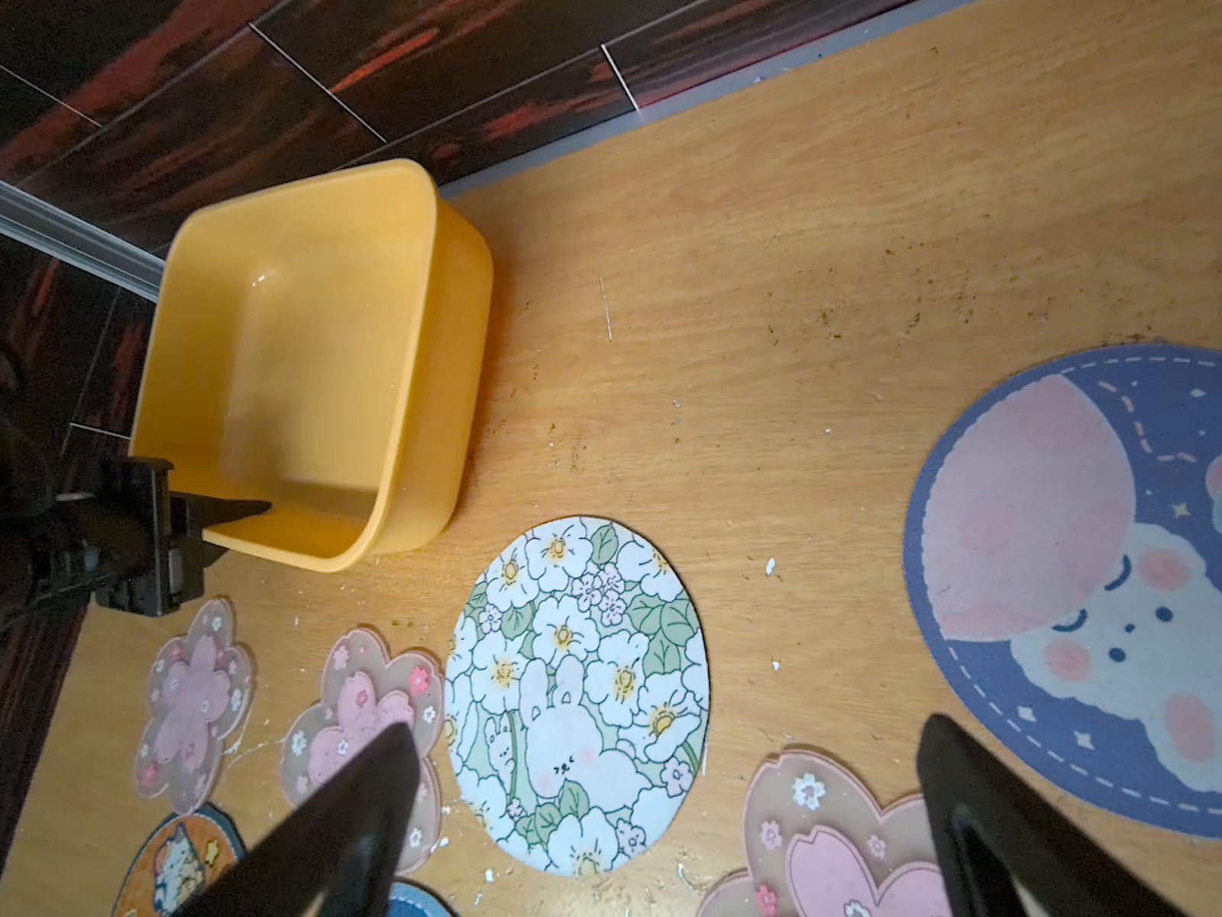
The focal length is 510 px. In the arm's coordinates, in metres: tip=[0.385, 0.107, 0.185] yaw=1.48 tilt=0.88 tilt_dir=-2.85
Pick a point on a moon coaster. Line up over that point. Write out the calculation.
Moon coaster: at (1153, 587)
Going straight down, the gripper lands at: (801, 691)
Error right in the picture ≈ 0.140 m
Error up in the picture ≈ 0.041 m
Picture right, in the arm's axes = (cos(yaw), sin(yaw)) = (cos(1.48), sin(1.48)) = (0.091, 0.996)
Picture up, in the arm's axes = (-sin(yaw), cos(yaw)) = (-0.996, 0.091)
Move = error right × picture right + error up × picture up = 0.140 × (0.091, 0.996) + 0.041 × (-0.996, 0.091) = (-0.028, 0.143) m
Target = tip + move = (0.385, 0.107) + (-0.028, 0.143) = (0.357, 0.250) m
Distance to move = √((-0.028)² + 0.143²) = 0.146 m
Lined up to begin with (within 0.02 m)? 0.146 ≥ 0.02, so no
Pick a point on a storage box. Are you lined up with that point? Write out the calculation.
Storage box: at (463, 358)
Going straight down, the gripper lands at: (801, 691)
Error right in the picture ≈ -0.190 m
Error up in the picture ≈ 0.181 m
Picture right, in the arm's axes = (cos(yaw), sin(yaw)) = (cos(1.48), sin(1.48)) = (0.091, 0.996)
Picture up, in the arm's axes = (-sin(yaw), cos(yaw)) = (-0.996, 0.091)
Move = error right × picture right + error up × picture up = -0.190 × (0.091, 0.996) + 0.181 × (-0.996, 0.091) = (-0.198, -0.173) m
Target = tip + move = (0.385, 0.107) + (-0.198, -0.173) = (0.187, -0.066) m
Distance to move = √((-0.198)² + (-0.173)²) = 0.263 m
Lined up (within 0.02 m)? 0.263 ≥ 0.02, so no
